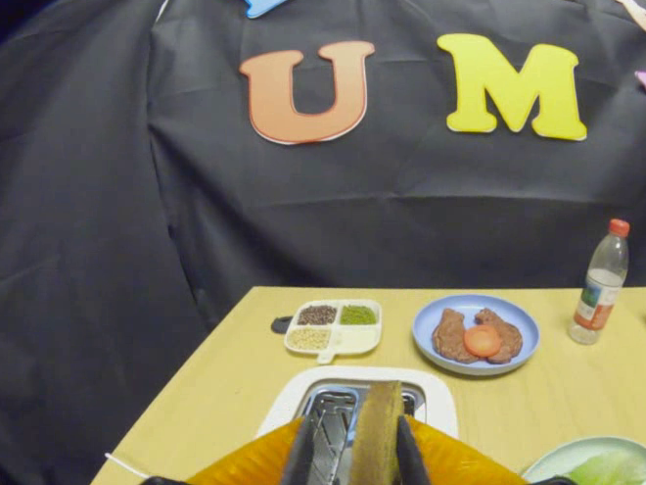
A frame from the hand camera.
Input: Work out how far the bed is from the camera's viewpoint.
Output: not in this picture
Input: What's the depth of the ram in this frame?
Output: not in the image
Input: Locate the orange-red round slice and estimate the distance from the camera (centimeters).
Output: (481,341), 41.4 cm
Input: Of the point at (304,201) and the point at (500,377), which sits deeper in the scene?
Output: the point at (304,201)
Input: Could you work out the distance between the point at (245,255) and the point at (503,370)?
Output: 70.4 cm
